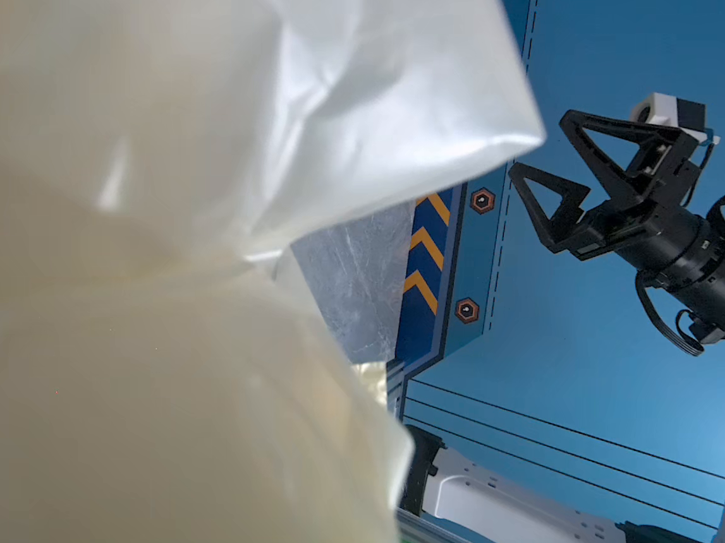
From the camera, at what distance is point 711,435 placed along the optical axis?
70.8 cm

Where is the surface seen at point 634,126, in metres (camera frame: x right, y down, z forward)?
(0.219, -0.112, 0.364)

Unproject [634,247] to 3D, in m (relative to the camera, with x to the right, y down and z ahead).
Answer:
(0.208, -0.019, 0.349)

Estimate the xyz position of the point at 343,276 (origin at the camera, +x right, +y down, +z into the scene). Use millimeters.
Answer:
(-27, 5, 554)

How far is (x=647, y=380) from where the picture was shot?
737 mm

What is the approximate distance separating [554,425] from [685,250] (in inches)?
20.97

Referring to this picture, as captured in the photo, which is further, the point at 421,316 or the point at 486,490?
the point at 421,316

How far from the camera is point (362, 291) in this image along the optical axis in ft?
2.03

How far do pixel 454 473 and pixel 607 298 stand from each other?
42.4 centimetres

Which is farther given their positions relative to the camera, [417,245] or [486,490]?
[417,245]

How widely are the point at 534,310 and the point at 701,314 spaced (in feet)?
1.46

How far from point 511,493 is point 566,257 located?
0.41m

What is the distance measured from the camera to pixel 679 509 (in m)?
0.73

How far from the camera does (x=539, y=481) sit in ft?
2.64

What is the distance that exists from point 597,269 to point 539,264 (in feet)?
0.28

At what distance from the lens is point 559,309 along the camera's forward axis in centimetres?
78.5

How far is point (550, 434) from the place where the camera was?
79.6 cm

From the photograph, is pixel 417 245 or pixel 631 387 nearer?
pixel 631 387

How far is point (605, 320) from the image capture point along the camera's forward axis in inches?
29.85

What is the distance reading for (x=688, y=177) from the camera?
342 mm

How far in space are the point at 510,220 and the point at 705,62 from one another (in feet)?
1.14
